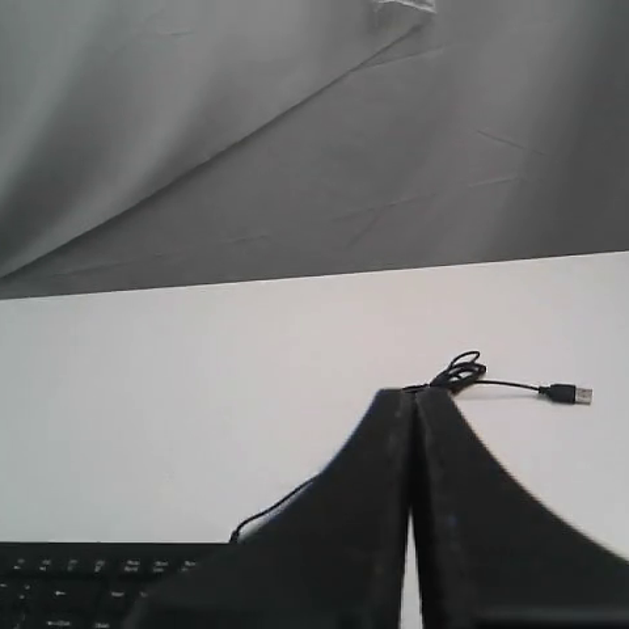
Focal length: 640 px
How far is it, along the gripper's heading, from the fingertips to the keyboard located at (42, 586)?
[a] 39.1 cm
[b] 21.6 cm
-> [b] 21.6 cm
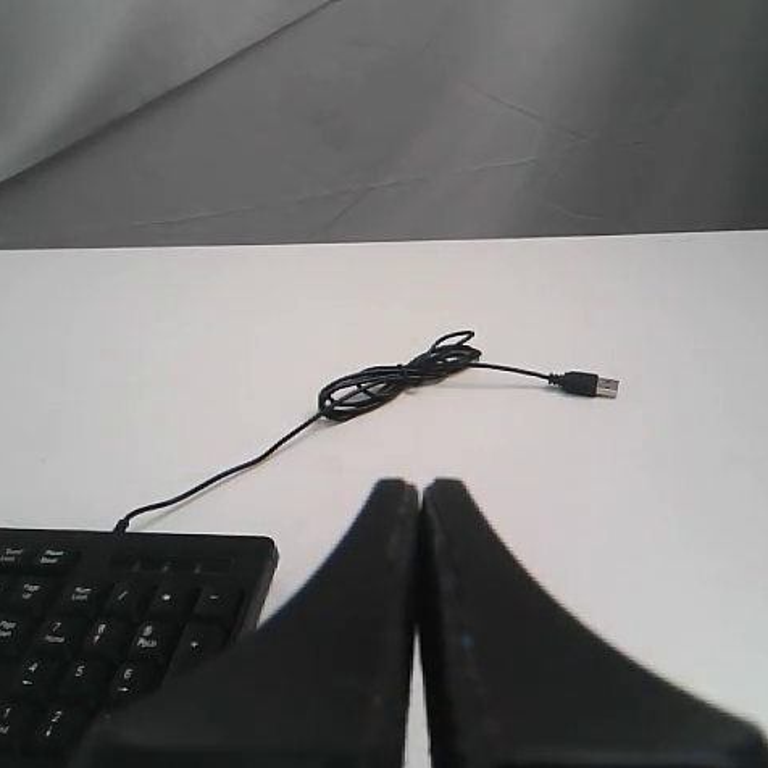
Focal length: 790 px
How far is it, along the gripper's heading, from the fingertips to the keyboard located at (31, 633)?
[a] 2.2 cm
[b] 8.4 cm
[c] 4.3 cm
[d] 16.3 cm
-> [d] 16.3 cm
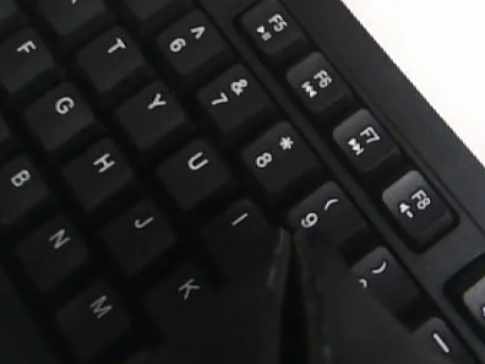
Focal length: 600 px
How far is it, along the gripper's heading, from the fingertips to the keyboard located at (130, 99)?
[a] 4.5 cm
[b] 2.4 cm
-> [a] 4.5 cm
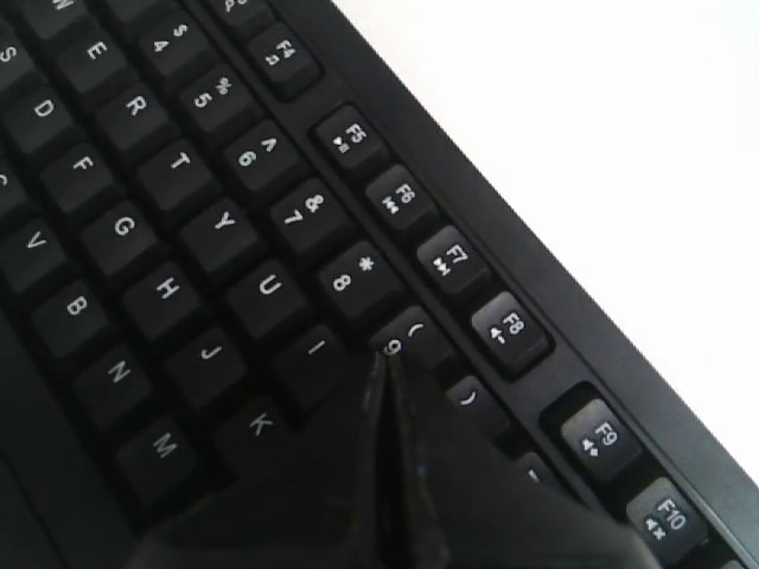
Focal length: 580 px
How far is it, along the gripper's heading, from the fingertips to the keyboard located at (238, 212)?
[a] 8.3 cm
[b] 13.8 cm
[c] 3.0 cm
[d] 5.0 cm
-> [c] 3.0 cm
